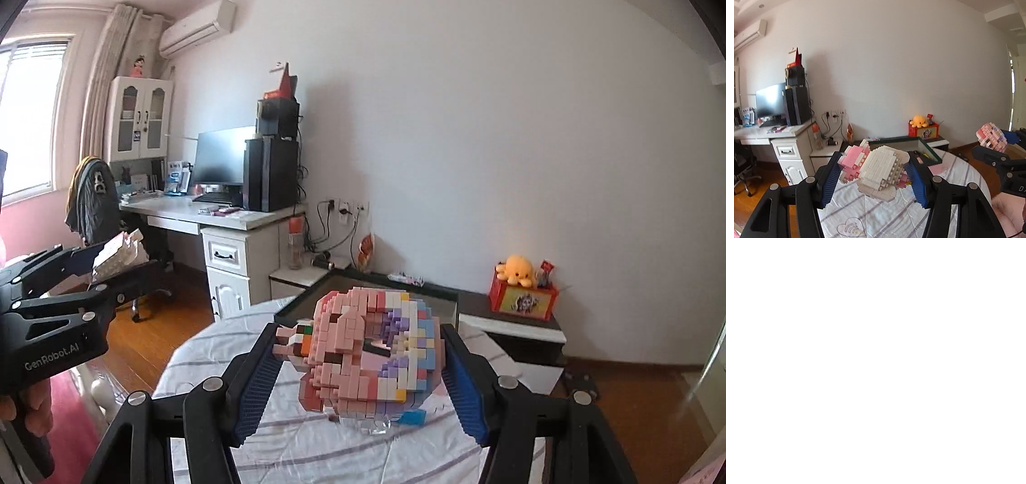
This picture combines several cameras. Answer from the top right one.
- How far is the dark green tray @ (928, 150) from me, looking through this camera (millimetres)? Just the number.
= 500
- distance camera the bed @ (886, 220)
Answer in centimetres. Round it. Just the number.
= 25
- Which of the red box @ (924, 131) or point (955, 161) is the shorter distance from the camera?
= point (955, 161)
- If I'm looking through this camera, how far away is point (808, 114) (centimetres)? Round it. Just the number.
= 126
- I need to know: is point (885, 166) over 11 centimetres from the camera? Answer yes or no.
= No.
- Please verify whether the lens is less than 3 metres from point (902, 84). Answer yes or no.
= Yes.
